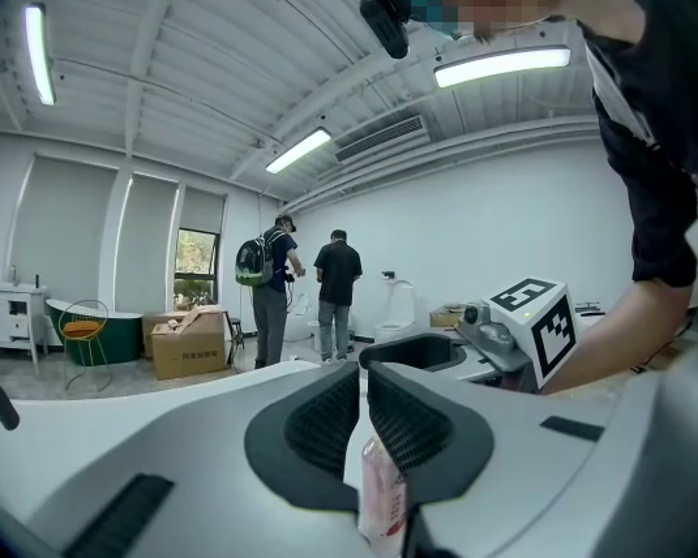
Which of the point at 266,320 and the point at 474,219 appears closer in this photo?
the point at 266,320

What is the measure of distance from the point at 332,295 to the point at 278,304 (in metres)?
0.57

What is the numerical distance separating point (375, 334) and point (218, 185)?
3.72 meters

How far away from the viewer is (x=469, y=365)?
15.1cm

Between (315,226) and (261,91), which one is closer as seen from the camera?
(261,91)

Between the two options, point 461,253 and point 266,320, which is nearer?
point 266,320

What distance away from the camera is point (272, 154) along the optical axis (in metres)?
2.67

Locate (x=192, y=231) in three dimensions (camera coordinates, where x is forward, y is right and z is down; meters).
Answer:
(2.932, -2.775, -0.789)

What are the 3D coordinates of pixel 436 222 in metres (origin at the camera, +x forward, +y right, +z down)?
(2.547, 1.232, -0.793)

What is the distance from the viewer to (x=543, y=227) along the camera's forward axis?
1.73 m

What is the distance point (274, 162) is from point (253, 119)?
25.28 inches

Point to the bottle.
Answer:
(384, 503)

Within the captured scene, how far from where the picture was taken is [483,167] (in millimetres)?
2103

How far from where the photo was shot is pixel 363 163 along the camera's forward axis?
262.0 cm

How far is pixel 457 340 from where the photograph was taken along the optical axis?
201 mm

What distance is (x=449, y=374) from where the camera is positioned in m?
0.14

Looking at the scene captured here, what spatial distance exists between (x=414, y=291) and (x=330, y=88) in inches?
99.81

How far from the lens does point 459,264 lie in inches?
93.69
